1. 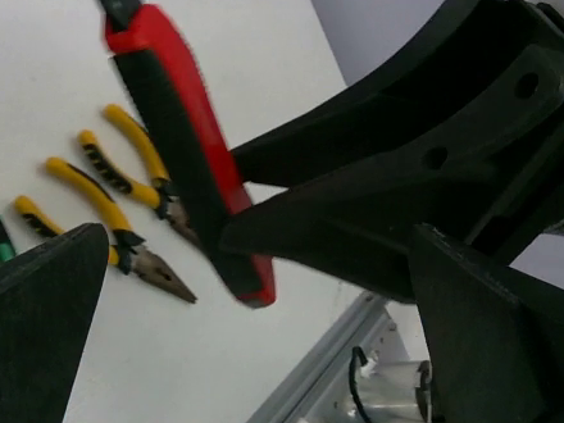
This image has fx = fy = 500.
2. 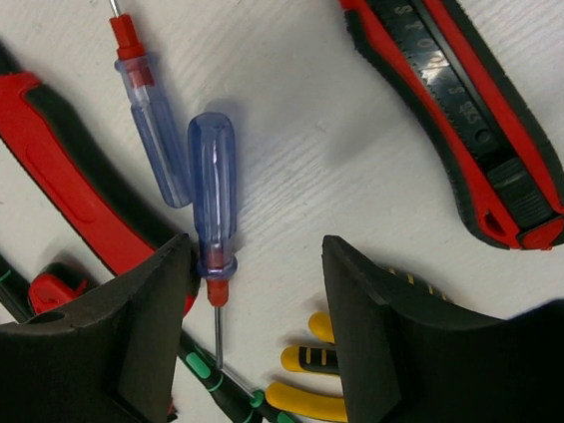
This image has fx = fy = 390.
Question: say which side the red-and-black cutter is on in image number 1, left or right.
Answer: left

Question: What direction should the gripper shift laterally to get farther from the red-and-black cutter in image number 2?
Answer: left

